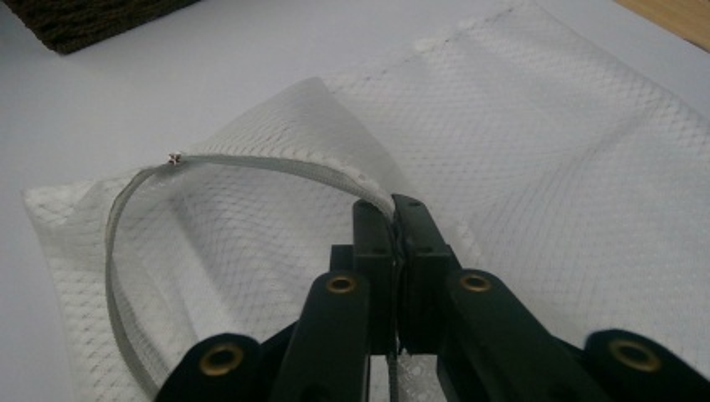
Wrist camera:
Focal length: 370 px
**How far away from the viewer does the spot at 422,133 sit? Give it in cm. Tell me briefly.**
Approximately 23.5 centimetres.

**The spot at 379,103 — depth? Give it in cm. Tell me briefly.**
Looks like 24.8 centimetres.

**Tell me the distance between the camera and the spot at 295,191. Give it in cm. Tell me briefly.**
20.9 centimetres from the camera.

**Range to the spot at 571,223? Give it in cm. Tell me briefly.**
20.3 centimetres, roughly.

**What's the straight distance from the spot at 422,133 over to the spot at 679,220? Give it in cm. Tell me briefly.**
Around 15.2 centimetres.

